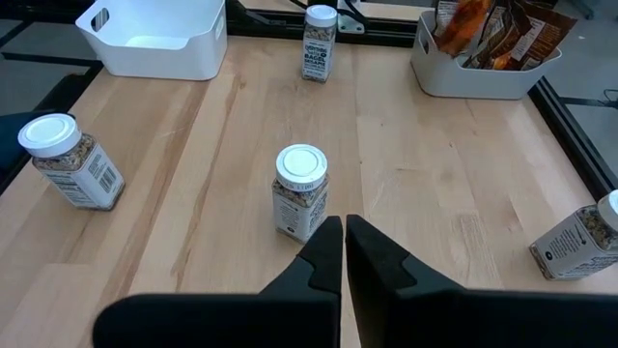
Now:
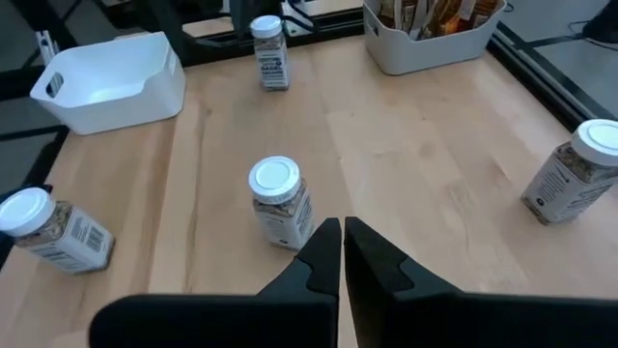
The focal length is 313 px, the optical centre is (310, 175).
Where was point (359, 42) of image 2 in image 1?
[405, 54]
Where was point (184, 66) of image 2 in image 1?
[229, 34]
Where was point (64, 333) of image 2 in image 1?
[57, 261]
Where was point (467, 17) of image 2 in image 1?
[518, 58]
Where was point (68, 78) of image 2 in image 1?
[113, 16]
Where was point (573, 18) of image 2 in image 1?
[610, 85]
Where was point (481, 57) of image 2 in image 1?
[521, 100]
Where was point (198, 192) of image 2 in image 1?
[215, 160]
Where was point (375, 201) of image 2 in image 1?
[386, 213]
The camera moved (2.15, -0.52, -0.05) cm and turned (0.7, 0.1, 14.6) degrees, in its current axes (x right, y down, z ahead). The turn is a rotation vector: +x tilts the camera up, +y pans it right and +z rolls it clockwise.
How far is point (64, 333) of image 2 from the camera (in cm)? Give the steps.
In image 1: (57, 261)
Lens distortion: small
Corrected for the turn = (57, 261) rotated by (-0.7, -0.1, -14.6) degrees = (85, 327)
Disparity in x = 85 - 64 = 21 px
Pixels from centre = 85 - 310 = -225 px
Depth = (focal length × move right - pixels from centre × move ahead) / disparity = (313 × 2.15 - (-225) × (-0.05)) / 21 = (672.95 - 11.25) / 21 = 661.7 / 21 = 31.5 cm
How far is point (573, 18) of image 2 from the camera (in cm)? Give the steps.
In image 1: (610, 85)
Lens distortion: small
Corrected for the turn = (610, 85) rotated by (-0.7, -0.1, -14.6) degrees = (576, 17)
Disparity in x = 576 - 573 = 3 px, too small to triangulate
Depth ≈ 210.7 cm
